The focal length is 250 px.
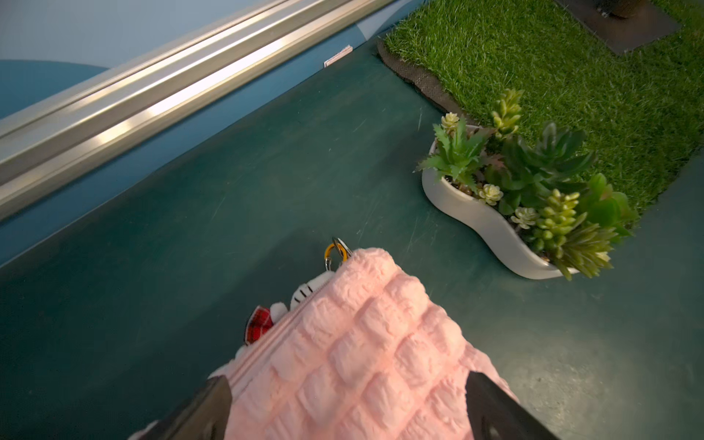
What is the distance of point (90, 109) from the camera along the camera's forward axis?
16.9cm

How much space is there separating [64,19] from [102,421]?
24.3 centimetres

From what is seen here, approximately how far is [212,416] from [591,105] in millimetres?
441

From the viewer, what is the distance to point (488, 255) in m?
0.227

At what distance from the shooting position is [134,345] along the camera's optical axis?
0.185 metres

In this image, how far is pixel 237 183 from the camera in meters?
0.235

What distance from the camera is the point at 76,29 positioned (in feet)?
0.507

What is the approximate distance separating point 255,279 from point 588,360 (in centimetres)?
28.4

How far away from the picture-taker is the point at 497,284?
218mm

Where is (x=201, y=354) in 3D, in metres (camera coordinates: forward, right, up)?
(0.185, -0.110, -0.082)

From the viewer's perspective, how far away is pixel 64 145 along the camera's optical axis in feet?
0.550

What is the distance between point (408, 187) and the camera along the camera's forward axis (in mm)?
244

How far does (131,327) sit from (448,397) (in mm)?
228

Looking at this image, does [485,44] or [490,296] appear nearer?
[490,296]

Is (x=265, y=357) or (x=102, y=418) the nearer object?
(x=265, y=357)

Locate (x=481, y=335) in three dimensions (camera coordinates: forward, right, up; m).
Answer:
(0.203, 0.111, -0.076)
